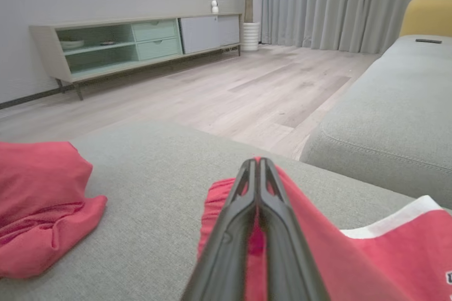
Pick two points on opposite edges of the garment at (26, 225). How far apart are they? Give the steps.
Real span ≈ 12.9 cm
Endpoints: (26, 144), (26, 277)
Span in pixels = 277 − 144 = 133 px
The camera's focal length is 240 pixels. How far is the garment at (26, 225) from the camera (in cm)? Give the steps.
Distance from the camera = focal length × real span / span in pixels = 240 × 12.9 / 133 = 23.3 cm
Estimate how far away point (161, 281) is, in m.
0.20
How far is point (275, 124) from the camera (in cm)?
133.2
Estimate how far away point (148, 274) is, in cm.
20.8
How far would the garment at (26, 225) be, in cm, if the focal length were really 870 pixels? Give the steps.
Distance from the camera = focal length × real span / span in pixels = 870 × 12.9 / 133 = 84.4 cm
